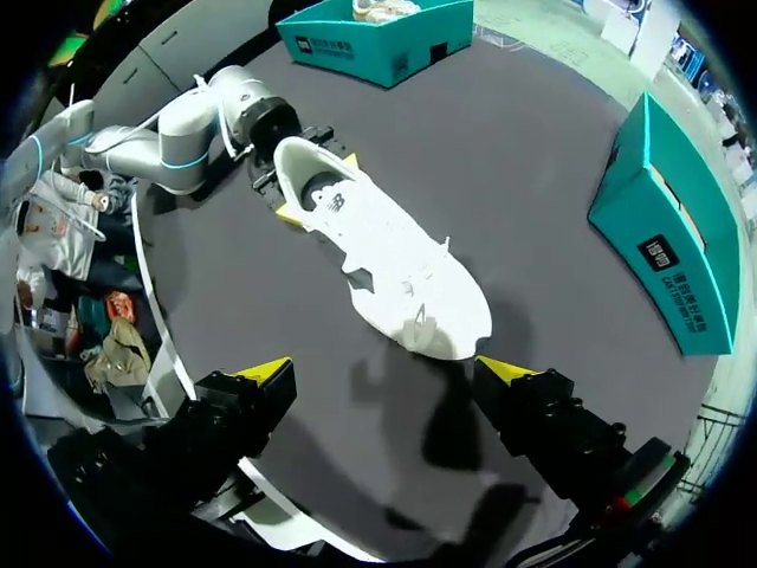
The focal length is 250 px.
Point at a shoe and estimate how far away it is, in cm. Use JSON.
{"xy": [379, 249], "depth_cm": 21.3}
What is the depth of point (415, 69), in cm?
36.6
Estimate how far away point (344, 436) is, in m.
0.26
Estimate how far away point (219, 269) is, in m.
0.34
